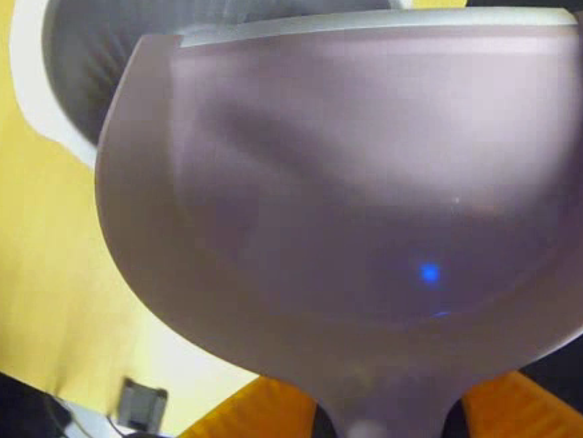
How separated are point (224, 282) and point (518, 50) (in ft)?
0.496

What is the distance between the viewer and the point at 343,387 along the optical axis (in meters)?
0.114

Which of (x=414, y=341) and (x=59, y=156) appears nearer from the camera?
(x=414, y=341)

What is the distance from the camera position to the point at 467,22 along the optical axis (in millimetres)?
138

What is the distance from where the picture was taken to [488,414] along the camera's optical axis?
91 millimetres

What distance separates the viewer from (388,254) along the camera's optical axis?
0.506 ft

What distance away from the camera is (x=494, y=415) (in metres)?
0.090

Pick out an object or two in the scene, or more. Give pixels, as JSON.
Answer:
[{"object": "bin", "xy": [202, 6]}]

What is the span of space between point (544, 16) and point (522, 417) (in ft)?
0.537

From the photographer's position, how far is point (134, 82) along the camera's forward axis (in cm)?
15.8

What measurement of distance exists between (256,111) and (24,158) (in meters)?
0.383

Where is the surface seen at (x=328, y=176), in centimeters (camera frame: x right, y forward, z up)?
(1.4, 16.2, 1.8)

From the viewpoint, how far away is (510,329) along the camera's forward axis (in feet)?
0.398

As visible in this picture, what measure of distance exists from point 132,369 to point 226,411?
1.510 ft

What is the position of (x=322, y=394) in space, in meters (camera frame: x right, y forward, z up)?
(0.006, 0.111, -0.056)

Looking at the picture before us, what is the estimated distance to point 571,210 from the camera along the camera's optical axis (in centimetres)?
13.5

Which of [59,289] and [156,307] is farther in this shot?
[59,289]
